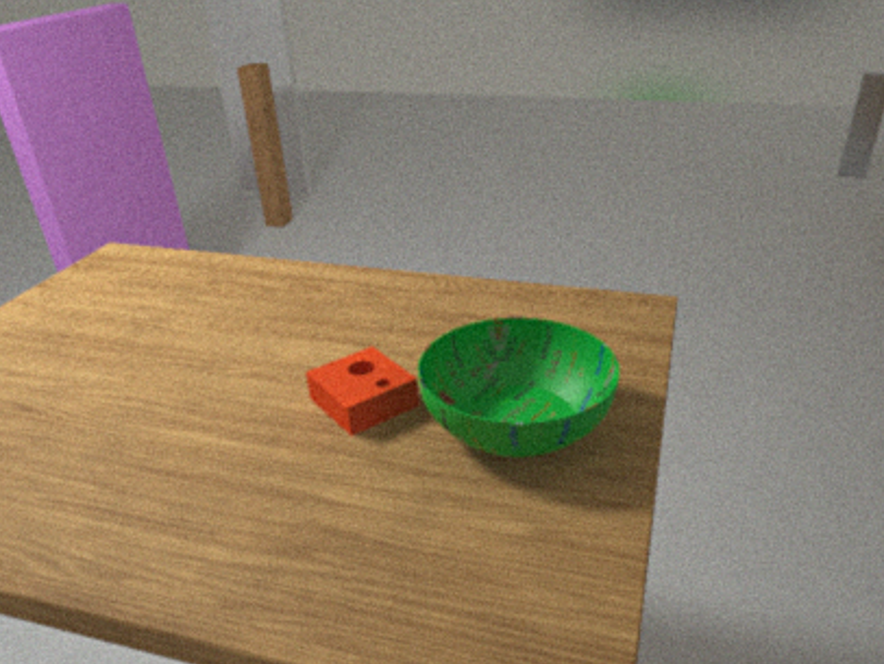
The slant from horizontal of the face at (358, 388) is 1 degree.
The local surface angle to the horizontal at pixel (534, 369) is 46 degrees.
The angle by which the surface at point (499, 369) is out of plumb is 44 degrees.
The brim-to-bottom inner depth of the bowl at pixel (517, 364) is 5.7 cm.
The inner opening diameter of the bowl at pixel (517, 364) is 17.1 cm.
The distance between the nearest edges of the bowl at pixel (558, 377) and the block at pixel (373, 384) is 1.3 cm.
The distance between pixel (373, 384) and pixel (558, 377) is 17.7 cm.
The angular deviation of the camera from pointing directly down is 61 degrees.
